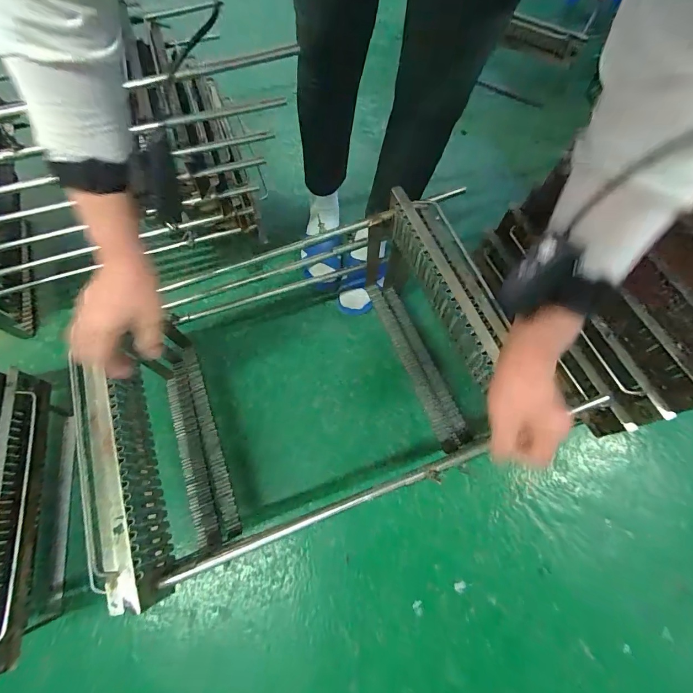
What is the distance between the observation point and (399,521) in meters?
0.720

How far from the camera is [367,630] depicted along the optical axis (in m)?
0.658

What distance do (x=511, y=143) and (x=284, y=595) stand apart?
1.358 m

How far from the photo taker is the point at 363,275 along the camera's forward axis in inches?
34.22

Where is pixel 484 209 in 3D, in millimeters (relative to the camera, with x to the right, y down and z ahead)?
(440, -442, 1170)

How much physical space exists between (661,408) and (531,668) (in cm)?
48.1

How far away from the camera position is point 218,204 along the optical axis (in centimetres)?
66.5

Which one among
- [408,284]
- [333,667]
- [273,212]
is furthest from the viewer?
[273,212]

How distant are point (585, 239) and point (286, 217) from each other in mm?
902

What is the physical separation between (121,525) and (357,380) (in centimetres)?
51.3

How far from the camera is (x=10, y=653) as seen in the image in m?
0.511

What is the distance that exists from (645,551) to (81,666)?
1.032m

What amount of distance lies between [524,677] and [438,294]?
2.131 ft

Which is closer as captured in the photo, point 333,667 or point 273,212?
point 333,667

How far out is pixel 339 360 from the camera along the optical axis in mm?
843

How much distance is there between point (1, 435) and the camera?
542 millimetres

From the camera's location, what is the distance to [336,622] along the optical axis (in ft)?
2.153

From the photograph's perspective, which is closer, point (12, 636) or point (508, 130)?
point (12, 636)

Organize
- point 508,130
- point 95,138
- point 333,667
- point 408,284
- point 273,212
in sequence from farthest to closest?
point 508,130, point 273,212, point 408,284, point 333,667, point 95,138

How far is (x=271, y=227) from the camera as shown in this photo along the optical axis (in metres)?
1.030

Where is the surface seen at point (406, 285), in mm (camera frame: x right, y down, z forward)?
(136, -142, 838)

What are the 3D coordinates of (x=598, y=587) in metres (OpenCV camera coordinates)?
(0.456, 0.436, 0.688)

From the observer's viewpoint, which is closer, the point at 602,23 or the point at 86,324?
the point at 86,324
